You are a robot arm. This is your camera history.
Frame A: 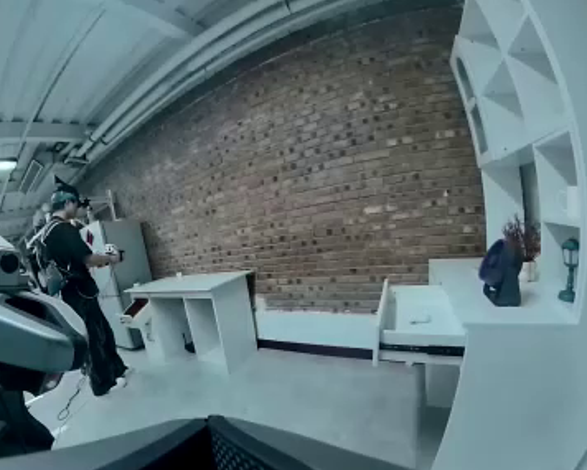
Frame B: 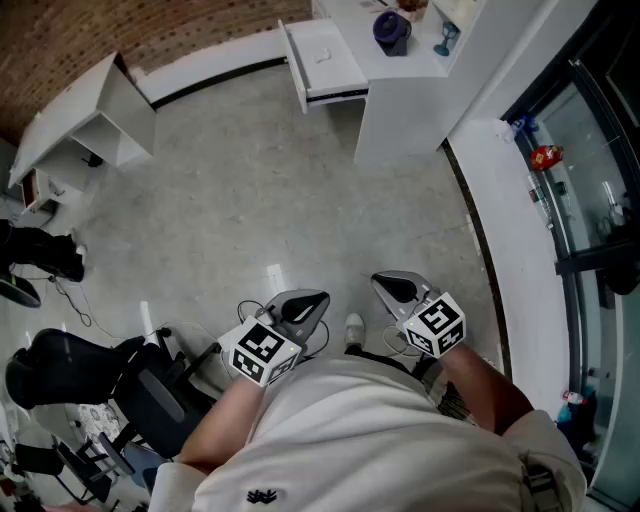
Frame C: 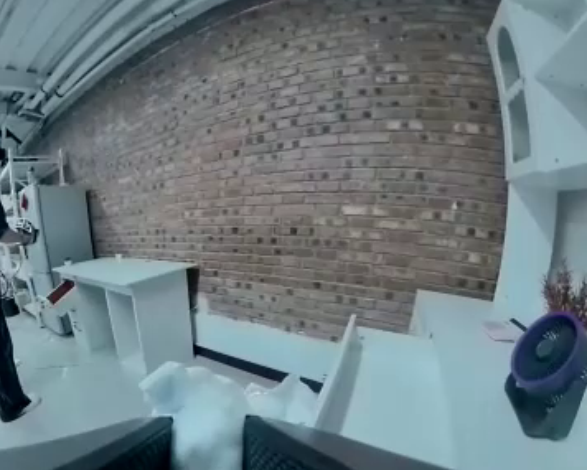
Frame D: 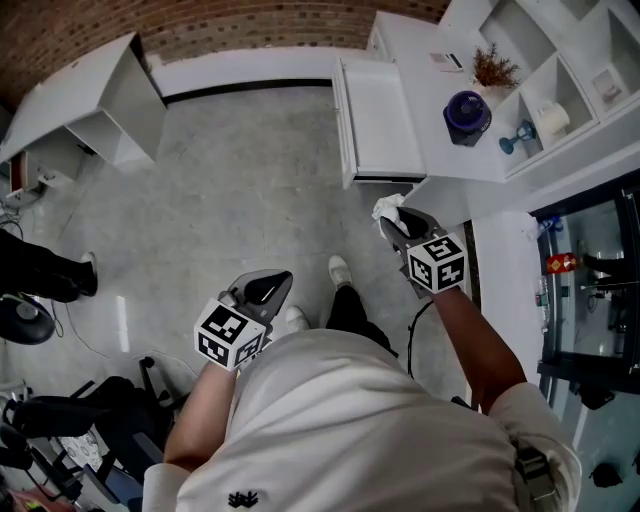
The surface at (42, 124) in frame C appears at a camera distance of 224 centimetres.
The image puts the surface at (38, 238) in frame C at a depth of 157 centimetres.
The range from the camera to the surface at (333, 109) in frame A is 185 centimetres.
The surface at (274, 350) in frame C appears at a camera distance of 152 centimetres.
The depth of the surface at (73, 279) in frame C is 141 centimetres.
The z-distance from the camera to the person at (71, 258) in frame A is 122 centimetres.
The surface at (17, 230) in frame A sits 338 centimetres from the camera.
